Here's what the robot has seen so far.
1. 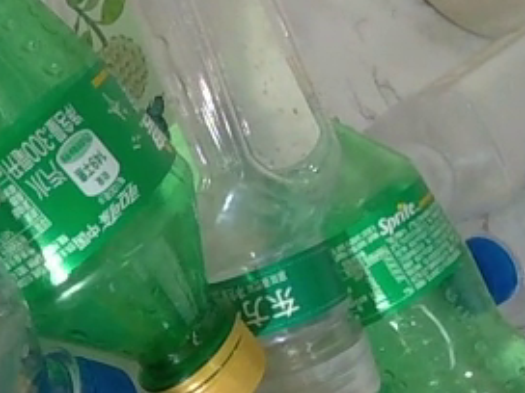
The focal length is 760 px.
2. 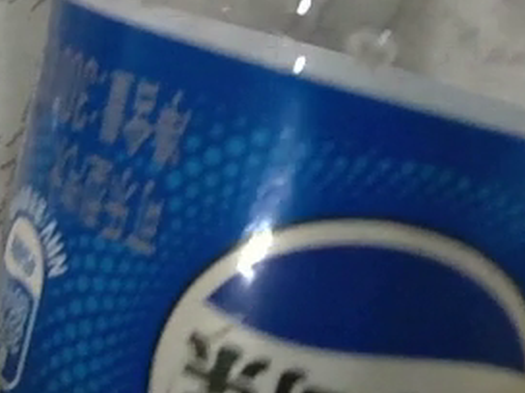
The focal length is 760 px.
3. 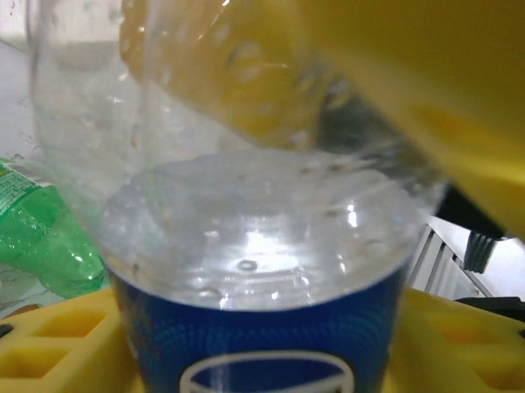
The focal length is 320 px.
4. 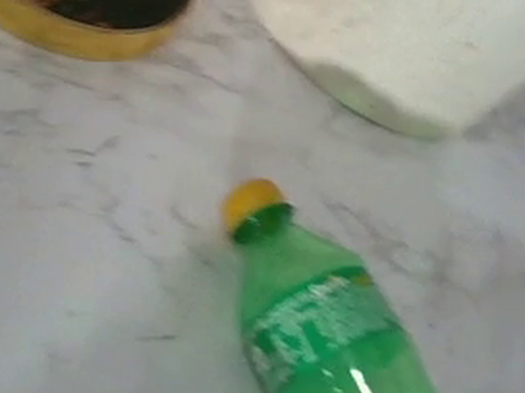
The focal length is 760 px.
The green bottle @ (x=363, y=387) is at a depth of 29.2 centimetres.
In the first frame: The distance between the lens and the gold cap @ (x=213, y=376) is 20.1 centimetres.
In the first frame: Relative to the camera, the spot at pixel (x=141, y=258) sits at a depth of 18.8 centimetres.
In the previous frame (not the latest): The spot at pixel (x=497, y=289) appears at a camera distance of 56.8 centimetres.
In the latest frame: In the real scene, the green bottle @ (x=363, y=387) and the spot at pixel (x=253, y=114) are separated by 18.7 centimetres, point to point.
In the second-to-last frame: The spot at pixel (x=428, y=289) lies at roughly 49.1 centimetres from the camera.
